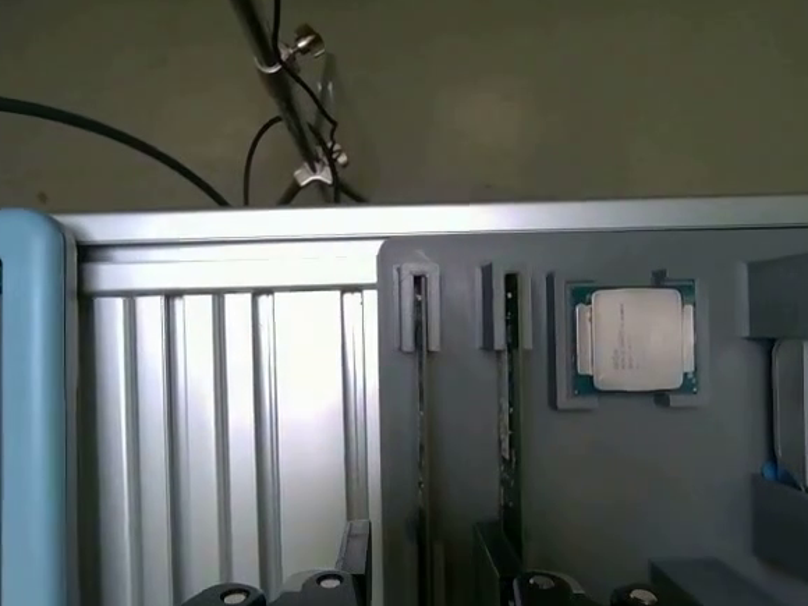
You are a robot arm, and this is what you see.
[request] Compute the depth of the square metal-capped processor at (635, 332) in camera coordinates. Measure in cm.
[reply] ~22.3 centimetres
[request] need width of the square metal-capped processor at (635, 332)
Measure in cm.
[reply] ~5.0 centimetres
